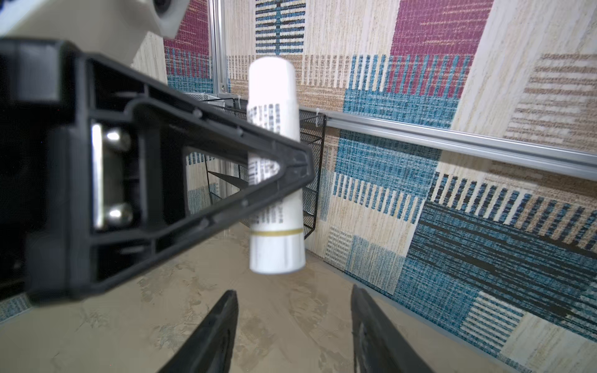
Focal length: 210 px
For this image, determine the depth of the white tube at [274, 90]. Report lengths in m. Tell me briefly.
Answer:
Along the camera's viewing axis, the white tube at [274, 90] is 0.092 metres out.
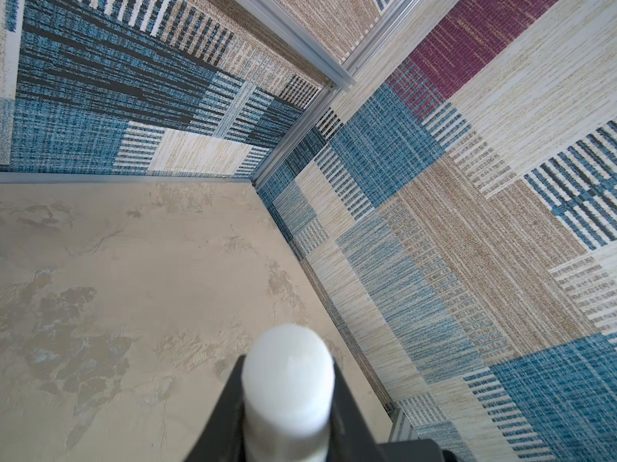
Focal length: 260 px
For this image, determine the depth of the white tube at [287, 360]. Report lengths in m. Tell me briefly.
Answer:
Along the camera's viewing axis, the white tube at [287, 360] is 0.069 metres out.
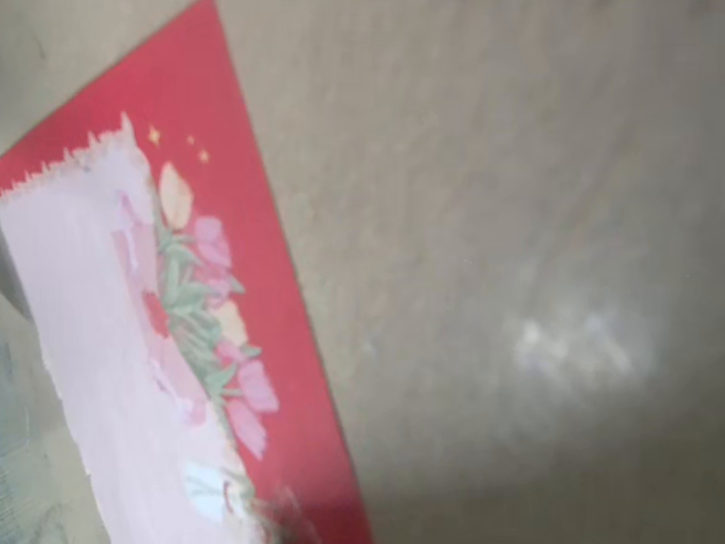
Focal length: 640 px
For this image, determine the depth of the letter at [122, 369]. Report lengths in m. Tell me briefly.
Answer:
Along the camera's viewing axis, the letter at [122, 369] is 0.126 metres out.
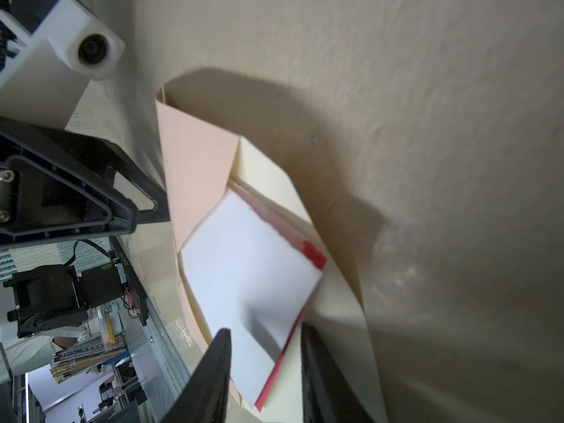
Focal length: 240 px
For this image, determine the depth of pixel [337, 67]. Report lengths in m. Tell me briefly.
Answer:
Along the camera's viewing axis, pixel [337, 67] is 0.061 metres out.
